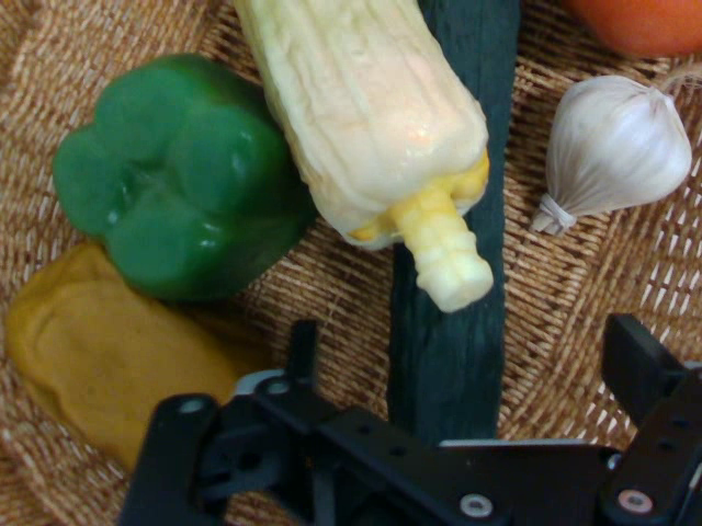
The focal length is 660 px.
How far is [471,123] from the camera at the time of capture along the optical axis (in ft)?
0.551

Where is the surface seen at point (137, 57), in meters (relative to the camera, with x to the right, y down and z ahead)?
(-0.080, -0.077, 0.251)

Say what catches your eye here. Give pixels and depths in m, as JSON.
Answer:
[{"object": "cucumber", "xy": [456, 362], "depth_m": 0.190}, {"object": "corn cob", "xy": [373, 121], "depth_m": 0.165}, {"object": "garlic bulb", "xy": [614, 143], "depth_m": 0.214}, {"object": "green pepper", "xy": [181, 175], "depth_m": 0.186}]

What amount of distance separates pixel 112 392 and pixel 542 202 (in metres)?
0.164

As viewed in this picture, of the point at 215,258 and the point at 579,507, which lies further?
the point at 215,258

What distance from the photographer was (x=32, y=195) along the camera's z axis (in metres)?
0.233

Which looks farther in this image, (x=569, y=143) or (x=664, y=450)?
(x=569, y=143)

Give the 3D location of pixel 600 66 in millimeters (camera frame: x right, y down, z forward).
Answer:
(96, -76, 258)

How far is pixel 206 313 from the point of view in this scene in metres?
0.221

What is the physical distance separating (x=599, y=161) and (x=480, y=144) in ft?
0.224

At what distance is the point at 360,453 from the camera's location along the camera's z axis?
10.8 centimetres

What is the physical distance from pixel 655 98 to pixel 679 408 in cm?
13.2

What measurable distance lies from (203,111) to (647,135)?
138 millimetres

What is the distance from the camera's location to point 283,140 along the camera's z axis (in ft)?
0.625

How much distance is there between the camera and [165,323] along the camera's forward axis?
20.4 centimetres

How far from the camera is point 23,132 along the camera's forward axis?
0.224 m

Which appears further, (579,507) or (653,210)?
(653,210)

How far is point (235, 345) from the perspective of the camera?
0.221 meters
